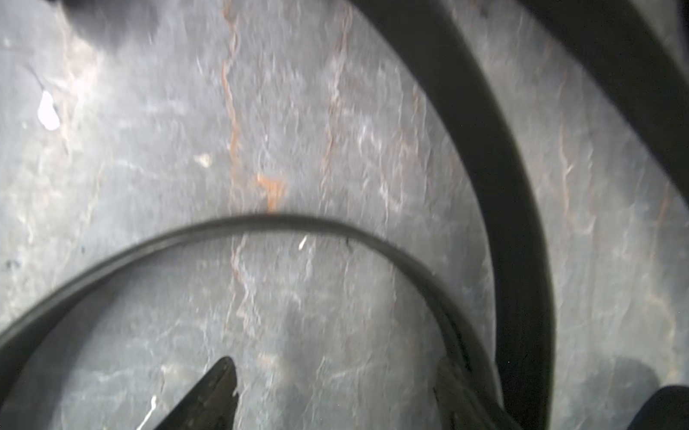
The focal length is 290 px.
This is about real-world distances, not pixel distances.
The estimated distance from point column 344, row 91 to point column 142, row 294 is 11 centimetres.
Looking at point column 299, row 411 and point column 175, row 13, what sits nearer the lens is point column 175, row 13.
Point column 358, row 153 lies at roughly 12 centimetres from the camera.
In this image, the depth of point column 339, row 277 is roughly 13 centimetres.
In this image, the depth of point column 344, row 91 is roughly 12 centimetres.
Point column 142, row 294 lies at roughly 11 centimetres from the camera.
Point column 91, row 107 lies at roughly 10 centimetres from the camera.
